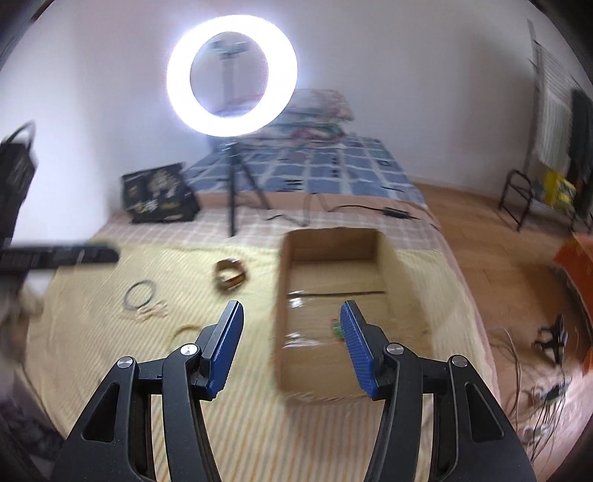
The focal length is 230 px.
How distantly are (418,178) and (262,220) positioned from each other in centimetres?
153.1

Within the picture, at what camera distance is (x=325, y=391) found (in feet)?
0.732

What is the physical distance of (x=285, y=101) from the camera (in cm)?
34.9

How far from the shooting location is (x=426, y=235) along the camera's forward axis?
0.452 m

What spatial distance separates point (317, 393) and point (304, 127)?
1.141m

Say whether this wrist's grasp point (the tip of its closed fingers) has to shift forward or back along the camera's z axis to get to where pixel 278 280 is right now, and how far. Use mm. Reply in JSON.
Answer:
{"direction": "forward", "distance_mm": 173}

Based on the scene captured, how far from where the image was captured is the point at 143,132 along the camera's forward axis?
66.7cm

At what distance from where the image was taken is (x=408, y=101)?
119.1 centimetres

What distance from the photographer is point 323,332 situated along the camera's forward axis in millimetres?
288

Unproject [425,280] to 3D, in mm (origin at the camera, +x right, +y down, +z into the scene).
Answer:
(231, 59, 345)

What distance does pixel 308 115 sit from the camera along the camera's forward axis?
99.7 centimetres

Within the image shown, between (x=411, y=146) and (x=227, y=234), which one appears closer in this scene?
(x=227, y=234)

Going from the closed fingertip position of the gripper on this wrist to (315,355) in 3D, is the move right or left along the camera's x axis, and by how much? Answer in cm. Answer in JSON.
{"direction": "right", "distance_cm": 2.8}

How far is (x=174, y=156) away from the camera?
89.3 centimetres

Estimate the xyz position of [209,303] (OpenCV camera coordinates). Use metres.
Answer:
(-0.130, 0.090, 0.340)

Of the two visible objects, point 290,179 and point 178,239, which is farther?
point 290,179

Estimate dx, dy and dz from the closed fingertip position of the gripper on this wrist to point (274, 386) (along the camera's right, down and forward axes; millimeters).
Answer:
(-22, 130, 106)

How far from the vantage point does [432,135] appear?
4.239 ft

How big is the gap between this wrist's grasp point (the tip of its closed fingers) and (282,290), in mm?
184

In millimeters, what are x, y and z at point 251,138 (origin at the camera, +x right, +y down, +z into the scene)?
(-214, -577, 1110)

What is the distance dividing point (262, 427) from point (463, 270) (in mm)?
997

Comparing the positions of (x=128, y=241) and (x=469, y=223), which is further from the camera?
(x=469, y=223)

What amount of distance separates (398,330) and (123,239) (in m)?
0.653

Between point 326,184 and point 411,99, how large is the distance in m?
1.172

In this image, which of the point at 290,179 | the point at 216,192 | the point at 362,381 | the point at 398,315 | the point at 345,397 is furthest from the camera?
the point at 290,179

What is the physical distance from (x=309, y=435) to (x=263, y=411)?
60mm

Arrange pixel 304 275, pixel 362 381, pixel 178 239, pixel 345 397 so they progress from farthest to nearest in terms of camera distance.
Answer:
pixel 178 239 → pixel 304 275 → pixel 345 397 → pixel 362 381
